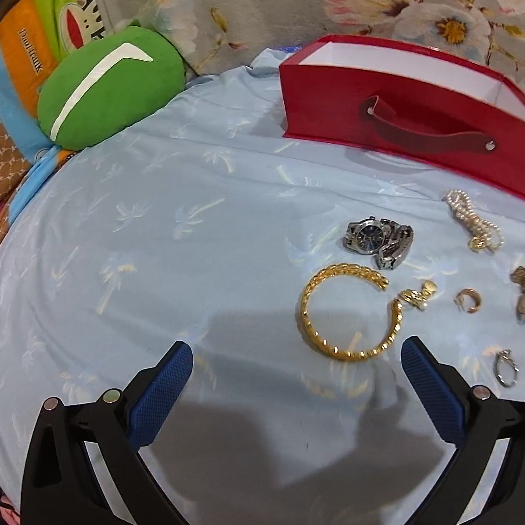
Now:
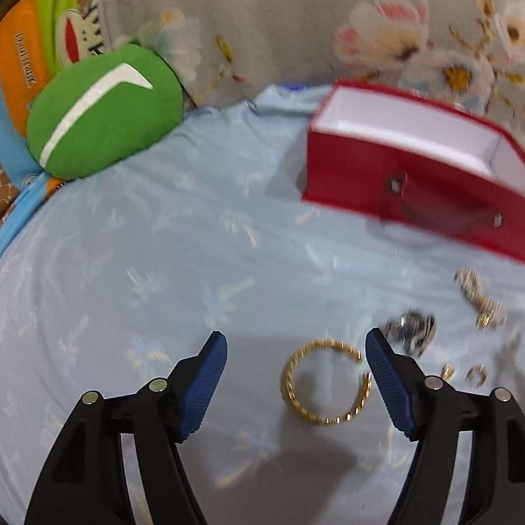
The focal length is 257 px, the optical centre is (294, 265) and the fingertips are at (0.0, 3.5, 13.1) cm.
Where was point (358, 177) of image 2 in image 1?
[333, 105]
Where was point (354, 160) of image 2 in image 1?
[327, 88]
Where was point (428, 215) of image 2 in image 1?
[410, 138]
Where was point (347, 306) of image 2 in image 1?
[314, 216]
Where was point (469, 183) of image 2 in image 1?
[449, 103]
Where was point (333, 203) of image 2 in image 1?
[315, 137]
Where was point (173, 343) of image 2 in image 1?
[143, 255]
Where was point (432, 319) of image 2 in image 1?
[407, 229]
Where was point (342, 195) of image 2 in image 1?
[321, 126]
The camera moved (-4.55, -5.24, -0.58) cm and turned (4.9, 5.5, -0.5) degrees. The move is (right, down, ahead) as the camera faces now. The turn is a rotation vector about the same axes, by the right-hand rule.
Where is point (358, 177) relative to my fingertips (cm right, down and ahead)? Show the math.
Same point in image 1: (333, 105)
Lens distortion: large, but it mostly cancels out here
Corrected for the turn = (333, 105) rotated by (-4.9, -5.5, 0.5) degrees = (308, 136)
Shift in x = 308 - 358 = -50 px
Pixels from centre = 308 - 294 = 14 px
Depth = (focal length * move right - pixels from centre * move ahead) / shift = (257 * (-4.55) - 14 * (-0.58)) / (-50) = (-1169.35 - (-8.12)) / (-50) = -1161.23 / (-50) = 23.2 cm
Right of the camera ≈ 6.2 cm
Down from the camera ≈ -8.6 cm
Offset = (right, down, depth) - fingertips = (6.2, -8.6, 23.2) - (0.0, 3.5, 13.1) = (6.2, -12.1, 10.1) cm
If I closed now, would that point be between the fingertips? no
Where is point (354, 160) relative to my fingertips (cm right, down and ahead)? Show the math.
Same point in image 1: (327, 88)
Lens distortion: large, but it mostly cancels out here
Corrected for the turn = (327, 88) rotated by (-4.9, -5.5, 0.5) degrees = (302, 120)
Shift in x = 302 - 354 = -52 px
Pixels from centre = 302 - 294 = 8 px
Depth = (focal length * move right - pixels from centre * move ahead) / shift = (257 * (-4.55) - 8 * (-0.58)) / (-52) = (-1169.35 - (-4.64)) / (-52) = -1164.71 / (-52) = 22.4 cm
Right of the camera ≈ 5.8 cm
Down from the camera ≈ -10.0 cm
Offset = (right, down, depth) - fingertips = (5.8, -10.0, 22.4) - (0.0, 3.5, 13.1) = (5.8, -13.5, 9.3) cm
If I closed now, would that point be between the fingertips? no
